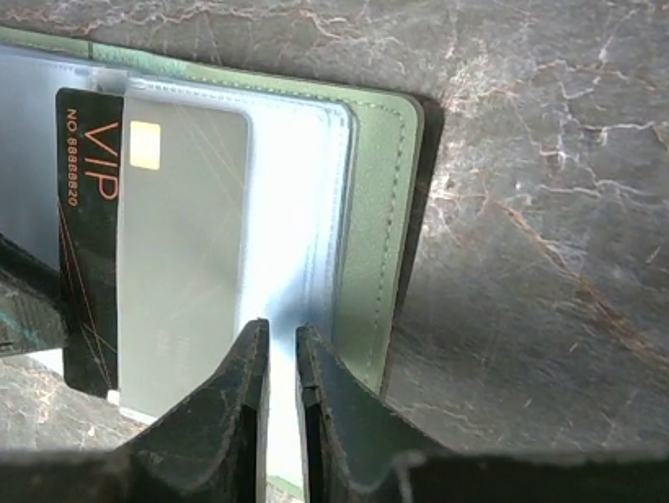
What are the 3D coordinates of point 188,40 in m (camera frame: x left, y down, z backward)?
(0.037, -0.053, -0.159)

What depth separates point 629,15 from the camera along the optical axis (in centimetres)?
11.1

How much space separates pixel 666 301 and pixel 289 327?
0.078m

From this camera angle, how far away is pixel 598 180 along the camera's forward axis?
11.9 cm

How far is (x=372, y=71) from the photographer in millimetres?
136

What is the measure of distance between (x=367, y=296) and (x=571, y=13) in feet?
0.224

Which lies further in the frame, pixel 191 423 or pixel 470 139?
pixel 470 139

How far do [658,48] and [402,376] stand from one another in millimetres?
82

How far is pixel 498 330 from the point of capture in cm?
13.4

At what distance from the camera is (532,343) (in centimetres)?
13.0

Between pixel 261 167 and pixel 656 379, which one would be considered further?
pixel 261 167

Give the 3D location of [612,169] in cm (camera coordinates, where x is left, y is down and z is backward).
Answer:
(-4.9, -1.5, -11.7)

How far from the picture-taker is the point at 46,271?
174 mm

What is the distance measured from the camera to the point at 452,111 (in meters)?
0.129

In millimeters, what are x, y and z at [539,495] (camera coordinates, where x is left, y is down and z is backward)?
(-10, 13, -33)

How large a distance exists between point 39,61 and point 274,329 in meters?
0.106

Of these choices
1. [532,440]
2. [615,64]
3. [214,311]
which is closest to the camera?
[615,64]

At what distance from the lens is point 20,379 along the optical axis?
0.228 metres

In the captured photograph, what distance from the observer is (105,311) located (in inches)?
6.64

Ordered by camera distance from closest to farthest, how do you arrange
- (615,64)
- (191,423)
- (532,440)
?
1. (191,423)
2. (615,64)
3. (532,440)

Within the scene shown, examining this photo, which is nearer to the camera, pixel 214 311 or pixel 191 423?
pixel 191 423

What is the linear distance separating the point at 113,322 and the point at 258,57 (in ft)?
0.260
